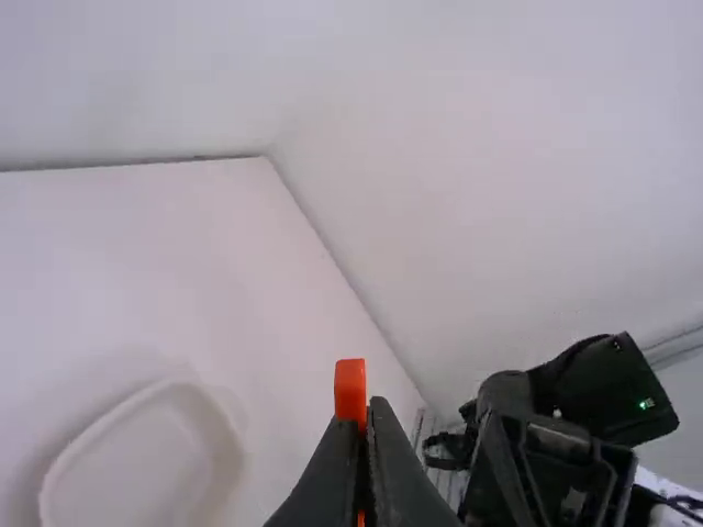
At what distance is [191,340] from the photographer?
53.7cm

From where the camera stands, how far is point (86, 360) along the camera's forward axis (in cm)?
41.5

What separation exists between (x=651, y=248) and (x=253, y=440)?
801 mm

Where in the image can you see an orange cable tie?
(349, 387)

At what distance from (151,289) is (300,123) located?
55.2cm

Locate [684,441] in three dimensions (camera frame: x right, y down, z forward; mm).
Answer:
(657, 354, 862)

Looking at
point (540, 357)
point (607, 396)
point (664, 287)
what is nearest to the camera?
point (607, 396)

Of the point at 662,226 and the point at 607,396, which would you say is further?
the point at 662,226

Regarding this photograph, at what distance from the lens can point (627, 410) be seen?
0.271 meters

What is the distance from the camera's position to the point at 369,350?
0.935 m

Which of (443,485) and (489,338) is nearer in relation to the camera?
(443,485)

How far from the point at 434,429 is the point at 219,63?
80.3 cm

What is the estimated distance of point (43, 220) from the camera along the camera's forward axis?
452 mm

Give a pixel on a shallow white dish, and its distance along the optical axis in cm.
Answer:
(165, 387), 42.9 cm

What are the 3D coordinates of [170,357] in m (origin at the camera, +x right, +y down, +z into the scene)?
(-0.222, 0.105, 0.498)

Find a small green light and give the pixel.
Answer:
(644, 405)

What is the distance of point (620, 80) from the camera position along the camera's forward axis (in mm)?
777

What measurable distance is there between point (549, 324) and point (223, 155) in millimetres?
759

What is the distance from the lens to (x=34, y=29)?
1.102ft

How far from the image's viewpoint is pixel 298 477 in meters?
0.572
